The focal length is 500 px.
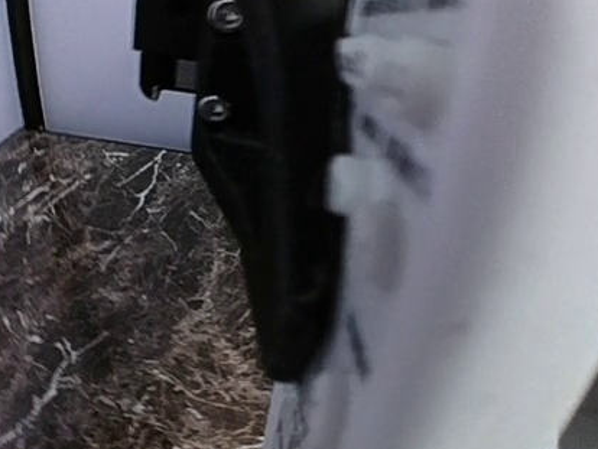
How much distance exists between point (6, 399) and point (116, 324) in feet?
0.441

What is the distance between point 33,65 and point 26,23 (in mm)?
84

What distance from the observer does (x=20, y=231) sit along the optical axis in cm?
56.3

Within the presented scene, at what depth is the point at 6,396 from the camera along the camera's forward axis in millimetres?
376

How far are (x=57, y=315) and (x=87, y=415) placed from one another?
0.424 ft

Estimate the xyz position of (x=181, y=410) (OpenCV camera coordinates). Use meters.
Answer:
(-0.100, 0.158, 0.393)

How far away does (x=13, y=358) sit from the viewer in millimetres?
410

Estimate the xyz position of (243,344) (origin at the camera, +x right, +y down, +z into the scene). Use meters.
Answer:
(-0.052, 0.113, 0.456)

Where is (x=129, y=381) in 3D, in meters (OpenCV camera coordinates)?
(-0.152, 0.140, 0.410)

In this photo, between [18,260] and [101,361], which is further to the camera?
[18,260]

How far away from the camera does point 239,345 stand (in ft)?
1.498

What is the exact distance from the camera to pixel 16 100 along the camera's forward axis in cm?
80.0

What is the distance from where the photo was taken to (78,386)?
1.311 feet

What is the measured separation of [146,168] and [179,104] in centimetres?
14.9

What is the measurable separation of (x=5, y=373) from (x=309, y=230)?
44.4cm

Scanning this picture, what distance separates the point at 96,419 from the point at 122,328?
4.17 inches

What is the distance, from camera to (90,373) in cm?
41.2

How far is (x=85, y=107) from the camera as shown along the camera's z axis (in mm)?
839

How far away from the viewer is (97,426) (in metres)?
0.369
